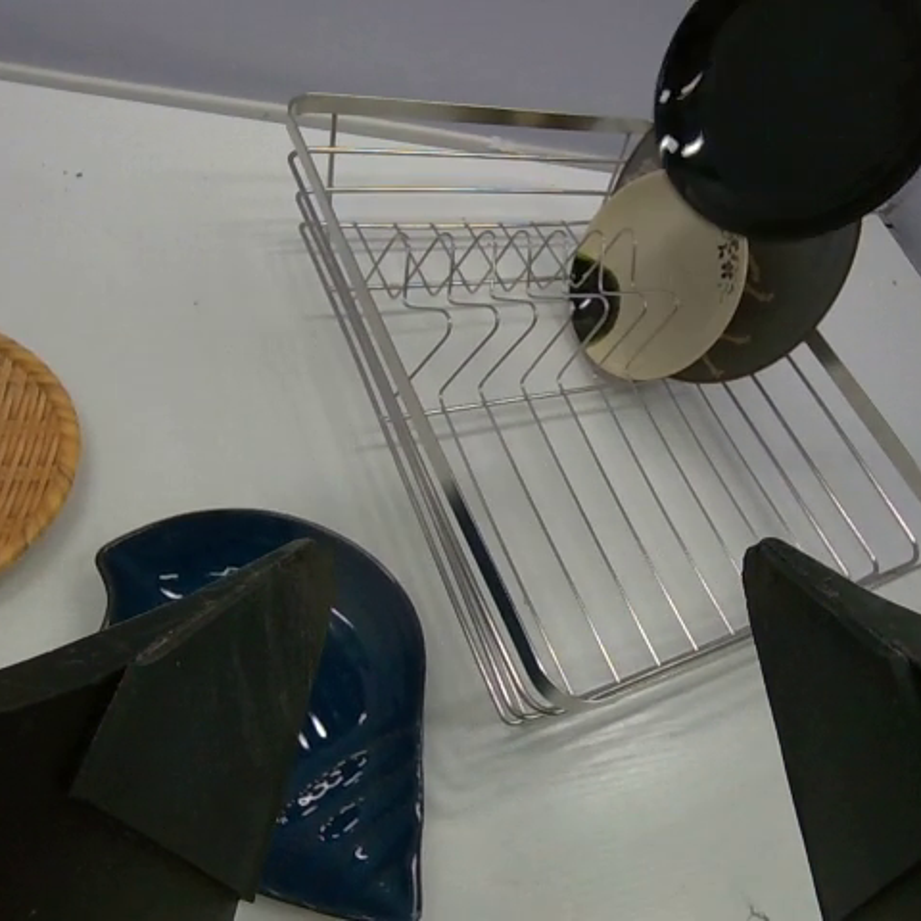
the rack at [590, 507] distance from fingertips	0.355 m
required lateral move for the orange woven plate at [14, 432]	left
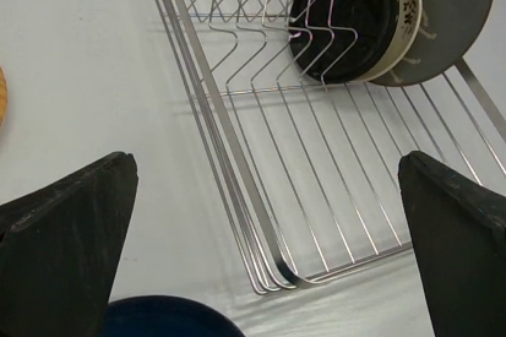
the rack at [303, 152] distance from fingertips	0.361 m
